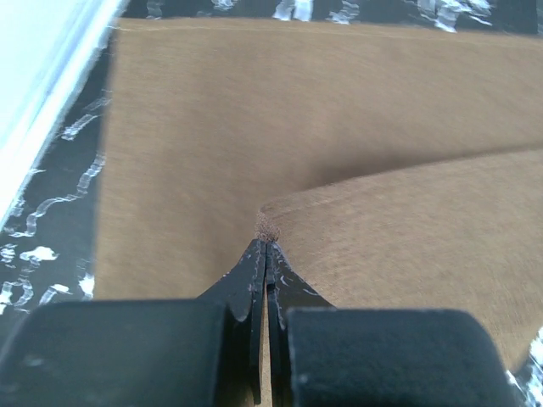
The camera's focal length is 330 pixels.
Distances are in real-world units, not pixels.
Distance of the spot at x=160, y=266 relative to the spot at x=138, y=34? 18.5 cm
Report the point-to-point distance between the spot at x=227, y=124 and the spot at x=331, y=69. 9.3 cm
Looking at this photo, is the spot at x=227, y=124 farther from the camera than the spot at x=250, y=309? yes
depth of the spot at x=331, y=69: 26.1 cm
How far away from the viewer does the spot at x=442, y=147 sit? 25.8 cm
